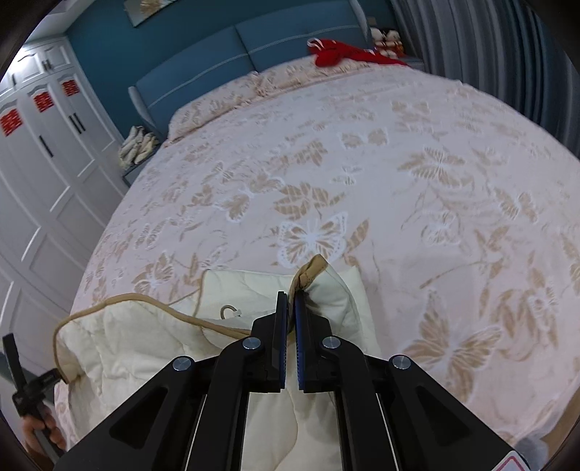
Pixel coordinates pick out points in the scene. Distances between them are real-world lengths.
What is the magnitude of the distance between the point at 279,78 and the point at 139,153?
4.268ft

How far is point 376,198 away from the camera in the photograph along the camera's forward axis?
336 mm

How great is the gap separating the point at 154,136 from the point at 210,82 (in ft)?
2.175

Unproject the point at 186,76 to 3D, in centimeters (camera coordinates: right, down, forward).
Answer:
(-78.5, -124.9, 120.0)

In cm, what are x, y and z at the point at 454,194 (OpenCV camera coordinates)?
(26.1, -7.8, 28.5)

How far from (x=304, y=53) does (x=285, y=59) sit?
0.149 metres

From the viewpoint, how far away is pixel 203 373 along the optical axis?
67 mm

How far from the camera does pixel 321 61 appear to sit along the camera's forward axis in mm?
1018

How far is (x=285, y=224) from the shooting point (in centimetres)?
36.6

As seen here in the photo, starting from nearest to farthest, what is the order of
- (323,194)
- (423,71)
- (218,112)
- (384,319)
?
(384,319) < (323,194) < (423,71) < (218,112)

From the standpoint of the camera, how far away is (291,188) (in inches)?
16.65

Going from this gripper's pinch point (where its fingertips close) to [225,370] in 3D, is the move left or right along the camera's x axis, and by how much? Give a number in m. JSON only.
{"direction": "left", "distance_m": 0.022}

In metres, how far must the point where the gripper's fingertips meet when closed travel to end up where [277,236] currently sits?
0.231

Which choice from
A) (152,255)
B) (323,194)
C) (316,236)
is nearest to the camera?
(316,236)

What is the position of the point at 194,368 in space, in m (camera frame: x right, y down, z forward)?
(-0.034, 0.044, 0.064)

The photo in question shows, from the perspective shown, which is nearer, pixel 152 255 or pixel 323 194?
pixel 323 194

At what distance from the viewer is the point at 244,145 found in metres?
0.669

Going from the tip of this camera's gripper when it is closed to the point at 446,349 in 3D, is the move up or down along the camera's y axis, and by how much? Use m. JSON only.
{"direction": "down", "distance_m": 0.071}

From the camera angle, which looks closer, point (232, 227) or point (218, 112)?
point (232, 227)

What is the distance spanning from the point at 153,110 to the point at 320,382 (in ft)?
6.560

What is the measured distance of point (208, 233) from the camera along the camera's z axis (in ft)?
1.410

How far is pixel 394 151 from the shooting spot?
401 millimetres

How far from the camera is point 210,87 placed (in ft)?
4.191

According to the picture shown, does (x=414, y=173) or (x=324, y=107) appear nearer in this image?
(x=414, y=173)

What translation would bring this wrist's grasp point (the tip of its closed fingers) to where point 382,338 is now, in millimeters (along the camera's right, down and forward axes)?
(95, 63, 78)

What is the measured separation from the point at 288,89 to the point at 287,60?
47.9 cm

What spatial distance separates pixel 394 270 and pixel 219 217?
0.350 m
